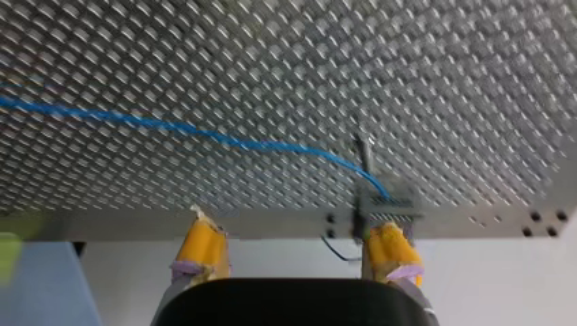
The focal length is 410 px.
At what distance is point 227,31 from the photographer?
1.115ft

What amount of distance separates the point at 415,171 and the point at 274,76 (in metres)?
0.189

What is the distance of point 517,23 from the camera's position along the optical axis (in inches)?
12.90

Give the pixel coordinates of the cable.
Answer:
(210, 133)

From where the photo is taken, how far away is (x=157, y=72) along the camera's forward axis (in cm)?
36.8

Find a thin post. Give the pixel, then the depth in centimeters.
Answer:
(364, 159), 41.9 centimeters

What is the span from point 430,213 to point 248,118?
0.810 ft

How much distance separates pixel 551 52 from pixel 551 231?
25.4 cm

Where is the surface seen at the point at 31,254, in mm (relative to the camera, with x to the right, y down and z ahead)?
(-363, 113, 577)

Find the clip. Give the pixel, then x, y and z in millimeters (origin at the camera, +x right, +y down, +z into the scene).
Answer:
[389, 201], at (73, 20, 300)

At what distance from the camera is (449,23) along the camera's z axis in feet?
1.081

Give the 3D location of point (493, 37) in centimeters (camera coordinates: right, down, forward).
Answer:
(16.6, -11.2, 33.6)

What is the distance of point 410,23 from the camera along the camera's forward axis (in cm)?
33.0

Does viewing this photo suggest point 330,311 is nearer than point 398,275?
Yes

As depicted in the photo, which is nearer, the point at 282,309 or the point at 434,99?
the point at 282,309

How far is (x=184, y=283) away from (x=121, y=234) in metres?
0.468

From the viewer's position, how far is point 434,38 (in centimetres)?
33.8

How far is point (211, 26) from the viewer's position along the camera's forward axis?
336 mm

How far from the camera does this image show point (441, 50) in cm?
34.6

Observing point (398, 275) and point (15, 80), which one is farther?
point (15, 80)
